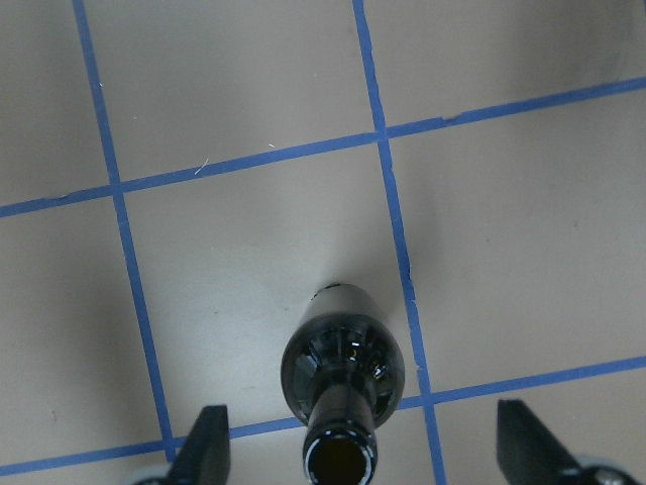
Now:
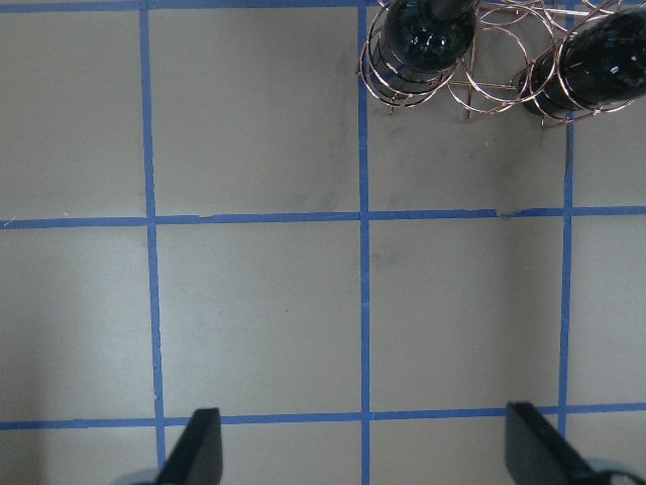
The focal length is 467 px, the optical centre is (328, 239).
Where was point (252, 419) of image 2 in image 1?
[549, 378]
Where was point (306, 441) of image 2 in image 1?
[625, 396]
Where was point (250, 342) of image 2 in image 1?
[533, 274]
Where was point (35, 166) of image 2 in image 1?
[224, 90]
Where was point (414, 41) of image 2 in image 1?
out of view
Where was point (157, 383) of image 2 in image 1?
[417, 348]
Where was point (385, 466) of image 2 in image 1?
out of view
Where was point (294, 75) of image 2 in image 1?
out of view
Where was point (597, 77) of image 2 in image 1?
out of view
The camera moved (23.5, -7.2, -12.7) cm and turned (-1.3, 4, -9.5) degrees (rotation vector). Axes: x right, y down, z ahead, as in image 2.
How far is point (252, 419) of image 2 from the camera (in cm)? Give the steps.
Same point in image 1: (549, 378)
Lens distortion: small
With the camera's turn undone = (549, 378) rotated by (1.3, -4, 9.5) degrees = (485, 394)
Disparity in x = 485 - 252 = 233 px
Pixels from centre = 485 - 328 = 157 px
Depth = (focal length * move right - pixels from centre * move ahead) / disparity = (467 * 23.5 - 157 * (-12.7)) / 233 = (10974.5 - (-1993.9)) / 233 = 12968.4 / 233 = 55.7 cm
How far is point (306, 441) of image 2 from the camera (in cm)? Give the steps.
Same point in image 1: (625, 396)
Lens distortion: small
With the camera's turn undone = (625, 396) rotated by (1.3, -4, 9.5) degrees = (552, 421)
Disparity in x = 552 - 306 = 246 px
Pixels from centre = 552 - 328 = 224 px
Depth = (focal length * move right - pixels from centre * move ahead) / disparity = (467 * 23.5 - 224 * (-12.7)) / 246 = (10974.5 - (-2844.8)) / 246 = 13819.3 / 246 = 56.2 cm
